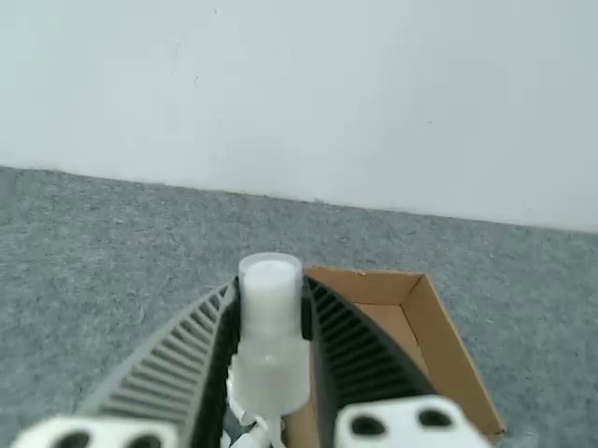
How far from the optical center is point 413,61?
44.2 centimetres

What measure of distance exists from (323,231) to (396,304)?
11.5 cm

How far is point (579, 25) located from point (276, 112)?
1.071 ft

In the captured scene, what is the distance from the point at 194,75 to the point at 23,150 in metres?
0.207

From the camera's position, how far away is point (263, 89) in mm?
445

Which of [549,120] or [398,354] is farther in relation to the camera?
[549,120]

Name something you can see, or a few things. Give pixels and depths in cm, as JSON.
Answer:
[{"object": "grey table", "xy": [93, 243], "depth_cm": 38.9}, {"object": "cardboard box", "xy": [434, 314], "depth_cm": 39.4}]

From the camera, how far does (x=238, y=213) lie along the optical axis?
0.468m

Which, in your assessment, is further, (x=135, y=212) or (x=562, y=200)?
(x=562, y=200)

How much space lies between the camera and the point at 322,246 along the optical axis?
1.532ft

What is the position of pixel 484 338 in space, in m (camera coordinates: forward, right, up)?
(0.437, 0.192, -0.115)

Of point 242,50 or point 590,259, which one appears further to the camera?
point 590,259

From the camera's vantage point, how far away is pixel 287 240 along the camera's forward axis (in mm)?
458

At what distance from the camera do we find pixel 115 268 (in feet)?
1.229

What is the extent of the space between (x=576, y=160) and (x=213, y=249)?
1.606 feet

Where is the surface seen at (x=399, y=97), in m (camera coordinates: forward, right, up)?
(0.470, 0.113, 0.145)

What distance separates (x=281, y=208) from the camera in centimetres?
49.2

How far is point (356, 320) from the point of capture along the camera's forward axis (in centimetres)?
10.6
